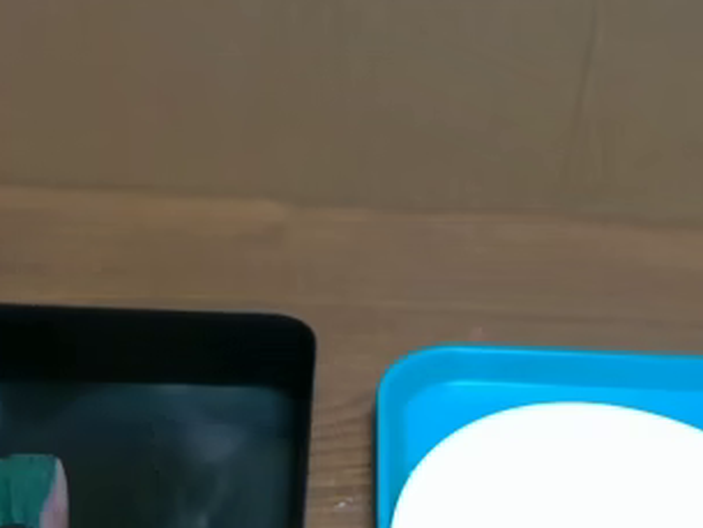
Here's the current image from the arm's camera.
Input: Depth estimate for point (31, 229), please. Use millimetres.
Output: 557 millimeters
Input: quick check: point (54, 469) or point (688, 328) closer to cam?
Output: point (54, 469)
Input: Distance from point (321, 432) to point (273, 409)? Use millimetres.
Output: 27 millimeters
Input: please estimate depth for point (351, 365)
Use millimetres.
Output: 420 millimeters
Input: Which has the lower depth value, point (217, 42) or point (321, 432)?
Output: point (321, 432)
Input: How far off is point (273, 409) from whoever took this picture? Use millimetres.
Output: 373 millimeters
